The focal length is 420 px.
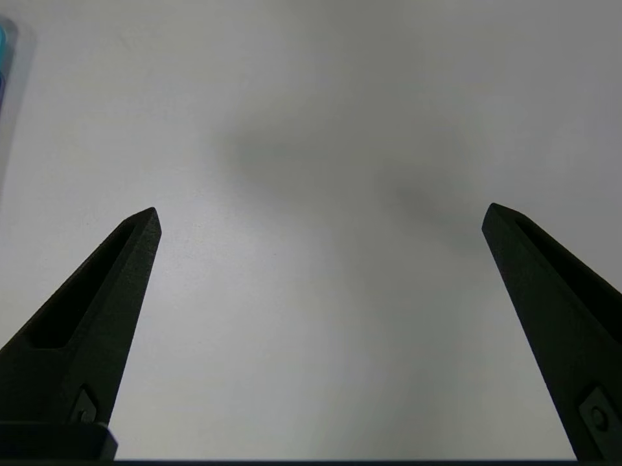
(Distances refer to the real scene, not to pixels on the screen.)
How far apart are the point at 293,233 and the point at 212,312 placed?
67 millimetres

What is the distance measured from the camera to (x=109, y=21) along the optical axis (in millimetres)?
214

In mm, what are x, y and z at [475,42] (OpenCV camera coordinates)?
(93, -107, 243)

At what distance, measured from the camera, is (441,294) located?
0.27m

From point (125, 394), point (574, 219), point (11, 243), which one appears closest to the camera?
point (11, 243)

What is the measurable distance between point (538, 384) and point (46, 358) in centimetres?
30.2

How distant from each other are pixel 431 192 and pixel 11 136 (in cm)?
23.5

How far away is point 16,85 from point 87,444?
22.4 centimetres

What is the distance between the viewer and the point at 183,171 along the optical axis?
9.12 inches

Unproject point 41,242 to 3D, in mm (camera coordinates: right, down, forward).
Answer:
(-151, 5, 228)

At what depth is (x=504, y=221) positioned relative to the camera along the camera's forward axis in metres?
0.12

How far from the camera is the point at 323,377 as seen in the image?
264mm

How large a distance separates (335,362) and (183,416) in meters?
0.10

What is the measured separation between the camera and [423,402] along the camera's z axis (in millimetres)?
276

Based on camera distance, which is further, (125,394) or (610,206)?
(610,206)

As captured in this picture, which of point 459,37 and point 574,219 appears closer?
point 459,37

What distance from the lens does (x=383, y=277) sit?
258mm

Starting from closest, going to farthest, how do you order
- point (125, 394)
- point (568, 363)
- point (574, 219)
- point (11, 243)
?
point (568, 363) < point (11, 243) < point (125, 394) < point (574, 219)

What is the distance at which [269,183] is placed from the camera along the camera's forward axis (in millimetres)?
239

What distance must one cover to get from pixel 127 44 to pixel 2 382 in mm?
199

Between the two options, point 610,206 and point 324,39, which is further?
point 610,206

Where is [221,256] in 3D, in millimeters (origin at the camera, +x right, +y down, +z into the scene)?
(-52, 14, 242)

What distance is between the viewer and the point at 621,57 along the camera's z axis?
0.26 meters
